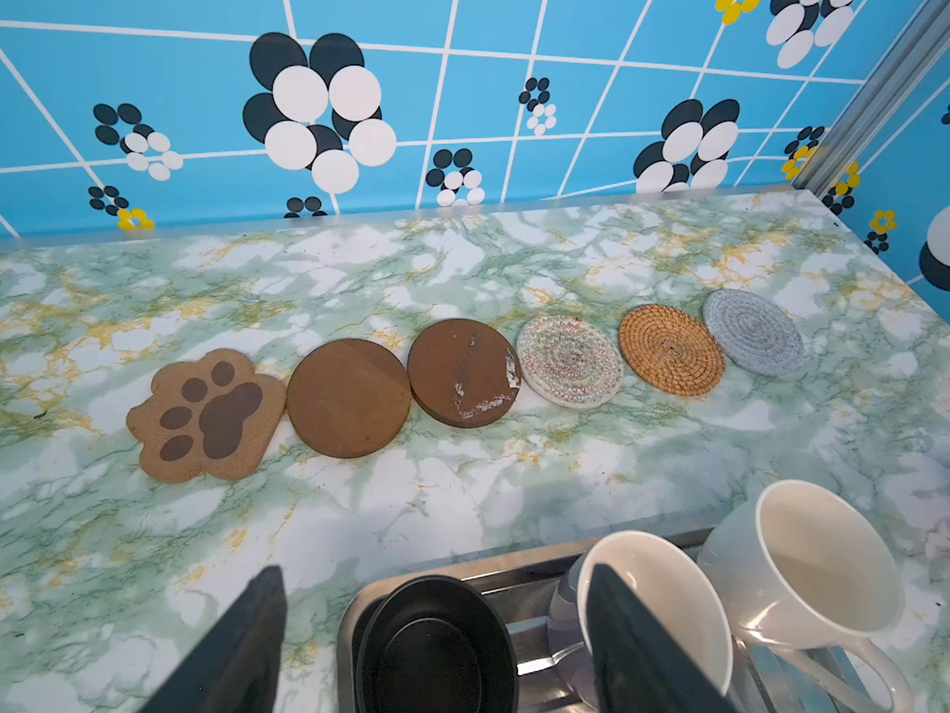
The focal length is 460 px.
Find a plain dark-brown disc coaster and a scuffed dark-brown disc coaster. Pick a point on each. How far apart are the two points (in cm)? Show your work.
Plain dark-brown disc coaster: pixel (348, 398), depth ≈ 41.2 cm
Scuffed dark-brown disc coaster: pixel (462, 372), depth ≈ 43.7 cm
Offset across the image ≈ 10.4 cm
Depth offset = 43.7 − 41.2 = 2.5 cm
Total distance = √(offset across the image² + depth offset²) = √(10.4² + 2.5²) = 10.7 cm
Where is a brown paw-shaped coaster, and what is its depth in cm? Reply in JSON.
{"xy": [209, 422], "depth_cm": 39.1}
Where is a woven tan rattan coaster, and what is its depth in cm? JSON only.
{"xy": [671, 358], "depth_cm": 47.4}
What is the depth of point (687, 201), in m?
0.649
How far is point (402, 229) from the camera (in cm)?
56.6
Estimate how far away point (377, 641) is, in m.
0.269
